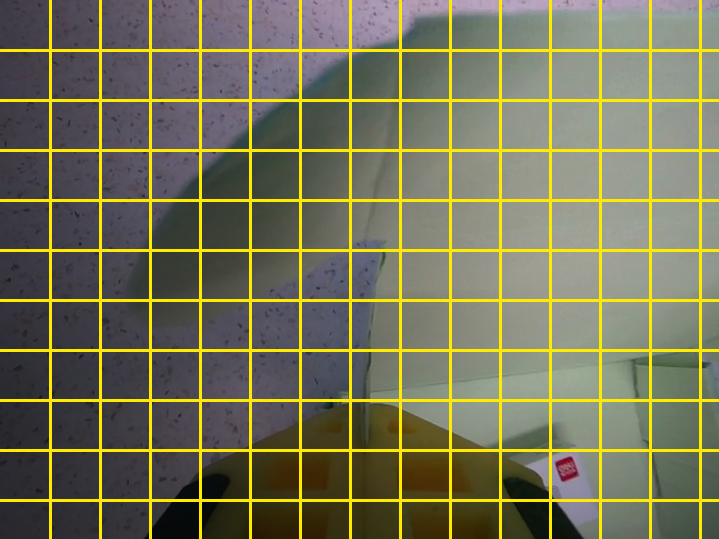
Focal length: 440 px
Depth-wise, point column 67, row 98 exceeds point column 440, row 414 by 0.046 m.
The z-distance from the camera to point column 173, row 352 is 0.206 m.
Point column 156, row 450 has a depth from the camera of 0.190 m.
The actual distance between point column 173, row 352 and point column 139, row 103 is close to 0.151 m.
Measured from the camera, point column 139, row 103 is 0.255 m away.
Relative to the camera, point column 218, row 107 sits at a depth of 0.263 m.
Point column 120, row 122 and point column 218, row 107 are 0.055 m apart.
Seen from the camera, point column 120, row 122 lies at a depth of 0.248 m.
